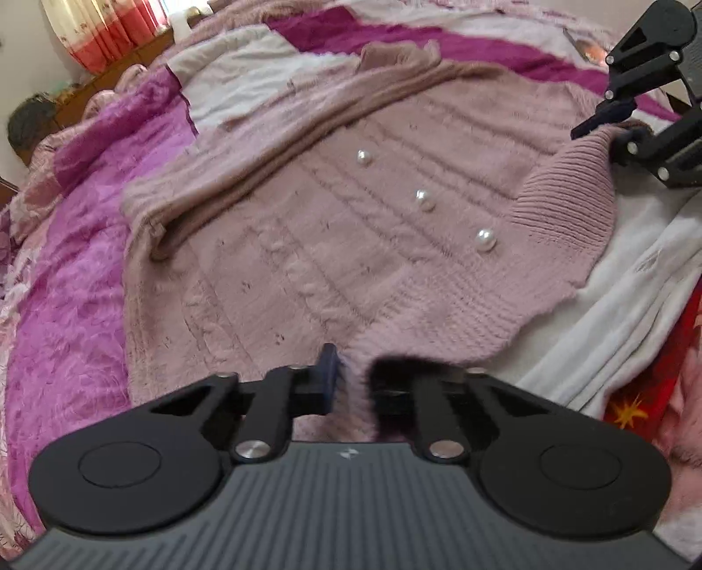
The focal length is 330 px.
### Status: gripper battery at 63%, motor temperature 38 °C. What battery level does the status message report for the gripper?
The gripper battery is at 63%.

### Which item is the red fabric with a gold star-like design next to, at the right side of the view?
It is next to the white cloth.

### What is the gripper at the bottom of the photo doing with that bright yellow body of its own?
Its body is grey and black, not yellow; it's gripping knitted fabric.

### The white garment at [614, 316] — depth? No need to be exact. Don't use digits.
Ten centimetres

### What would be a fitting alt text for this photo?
Robot grippers hold the edges of a pink knitted garment spread out on a bed.

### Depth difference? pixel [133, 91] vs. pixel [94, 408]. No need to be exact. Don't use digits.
Forty-seven centimetres

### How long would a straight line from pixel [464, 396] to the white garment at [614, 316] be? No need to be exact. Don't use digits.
Eight centimetres

